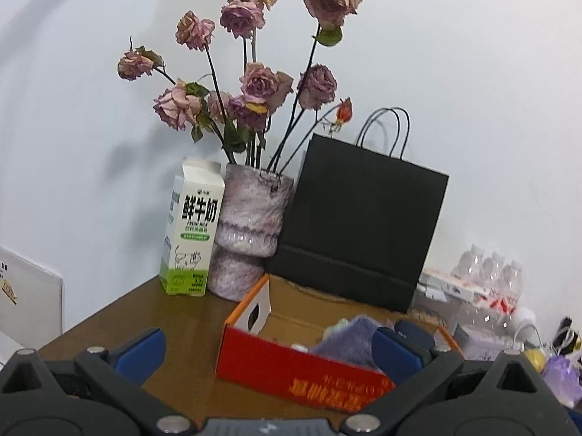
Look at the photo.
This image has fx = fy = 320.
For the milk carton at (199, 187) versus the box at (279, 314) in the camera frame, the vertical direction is up.
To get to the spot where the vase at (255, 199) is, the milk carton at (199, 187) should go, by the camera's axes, 8.8 cm right, 1.7 cm down and 2.5 cm forward.
